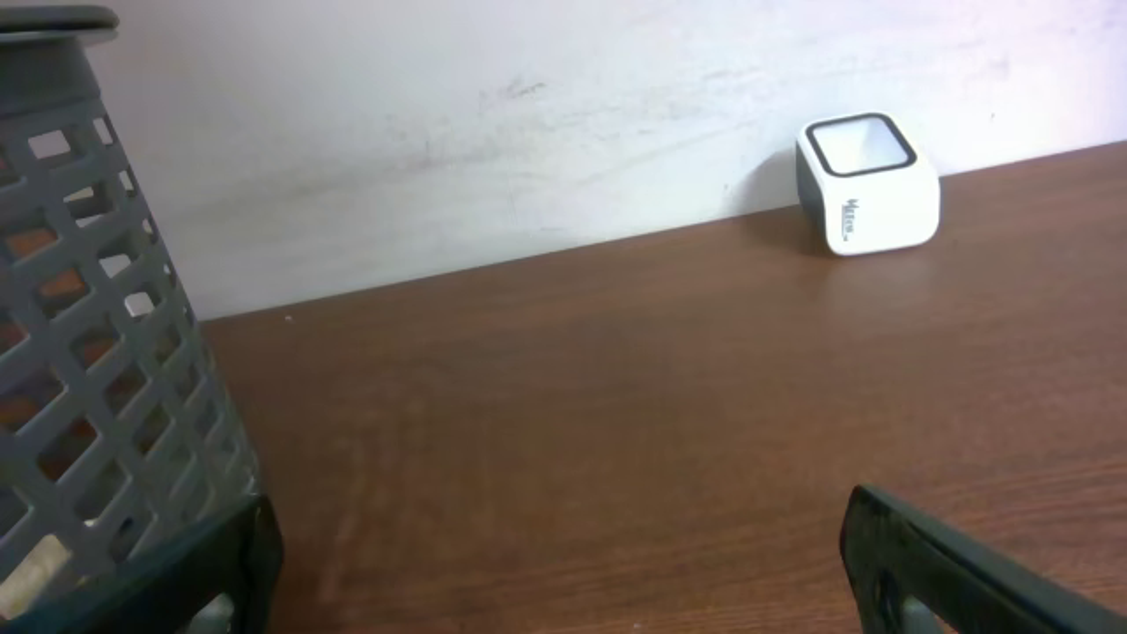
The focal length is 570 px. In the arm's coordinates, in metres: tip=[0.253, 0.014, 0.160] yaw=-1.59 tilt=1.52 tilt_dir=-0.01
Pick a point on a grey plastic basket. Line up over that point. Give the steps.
Grey plastic basket: at (127, 457)
Spot straight below the gripper: below the image
Offset right in the image ≈ -0.191 m
Offset up in the image ≈ 0.107 m
Image right, in the arm's axes = (cos(yaw), sin(yaw)) = (cos(-1.59), sin(-1.59)) = (-0.019, -1.000)
Image up, in the arm's axes = (-sin(yaw), cos(yaw)) = (1.000, -0.019)
Move = offset right × image right + offset up × image up = -0.191 × (-0.019, -1.000) + 0.107 × (1.000, -0.019) = (0.111, 0.189) m
New position = tip + move = (0.253, 0.014) + (0.111, 0.189) = (0.364, 0.203) m
Distance to move = √(0.111² + 0.189²) = 0.219 m
Already lined up (within 0.02 m)? 0.219 ≥ 0.02, so no
